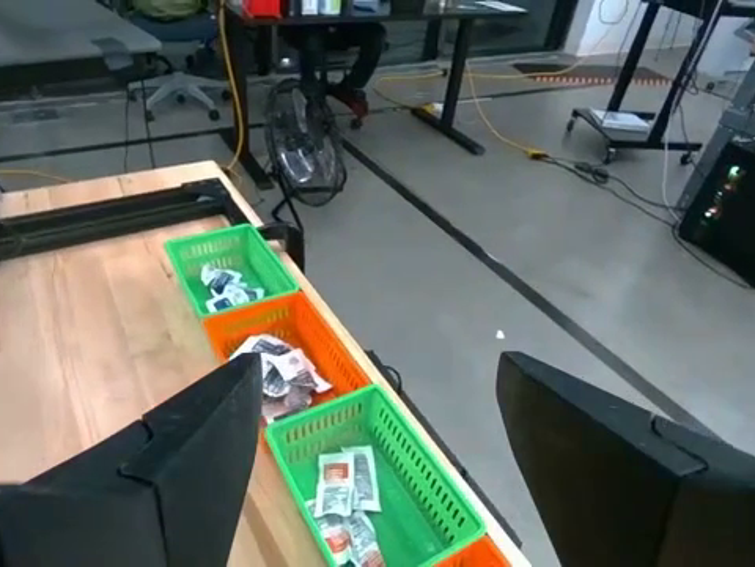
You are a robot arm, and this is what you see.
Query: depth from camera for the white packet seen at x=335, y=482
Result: 43.0 centimeters
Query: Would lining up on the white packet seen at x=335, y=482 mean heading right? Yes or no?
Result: no
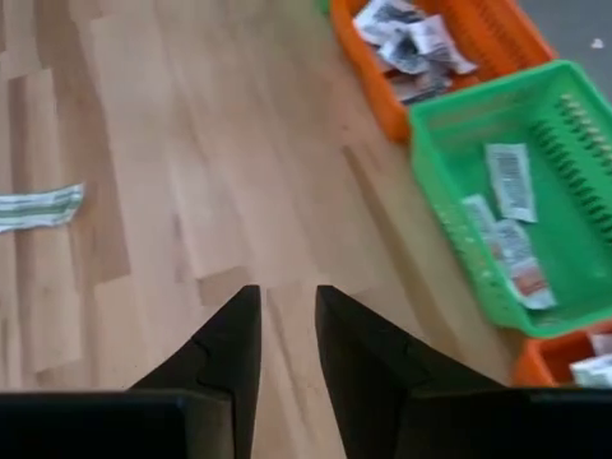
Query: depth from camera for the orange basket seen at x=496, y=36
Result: 30.4 centimeters
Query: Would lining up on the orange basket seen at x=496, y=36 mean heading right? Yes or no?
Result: yes
